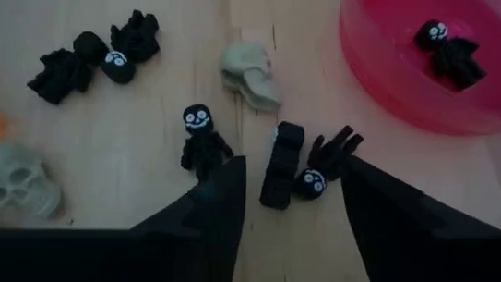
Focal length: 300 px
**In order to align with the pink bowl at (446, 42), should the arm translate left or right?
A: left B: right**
B

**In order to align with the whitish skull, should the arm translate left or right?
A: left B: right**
A

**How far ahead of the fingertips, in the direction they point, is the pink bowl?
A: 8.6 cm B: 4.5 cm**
B

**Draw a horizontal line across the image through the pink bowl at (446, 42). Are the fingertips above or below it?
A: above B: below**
B

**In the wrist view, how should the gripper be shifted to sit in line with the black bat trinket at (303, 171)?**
right: 0.5 cm, down: 0.9 cm

